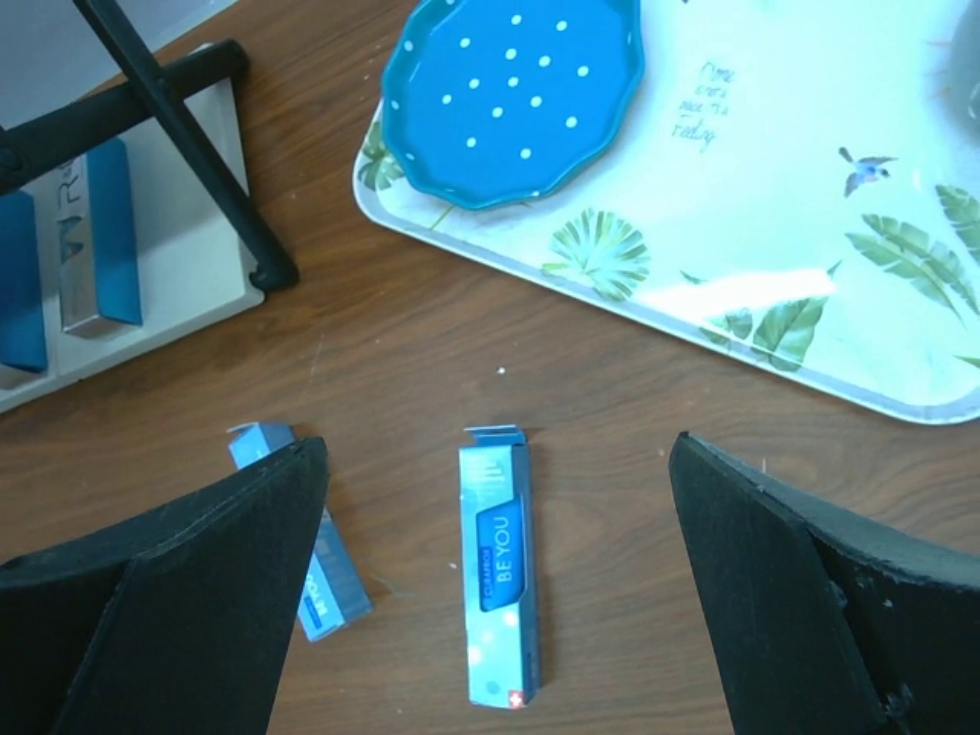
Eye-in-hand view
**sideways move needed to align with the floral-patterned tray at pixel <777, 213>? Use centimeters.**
Something like 16.8 cm to the right.

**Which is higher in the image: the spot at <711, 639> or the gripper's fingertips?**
In the image, the gripper's fingertips appear higher than the spot at <711, 639>.

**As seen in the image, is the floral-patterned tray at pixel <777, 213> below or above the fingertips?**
In the image, the floral-patterned tray at pixel <777, 213> is above the fingertips.

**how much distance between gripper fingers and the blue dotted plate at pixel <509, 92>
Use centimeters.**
Approximately 35.3 cm.

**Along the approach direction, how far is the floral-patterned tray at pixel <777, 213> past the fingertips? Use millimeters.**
227 mm ahead.

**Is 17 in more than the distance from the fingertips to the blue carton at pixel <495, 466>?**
yep

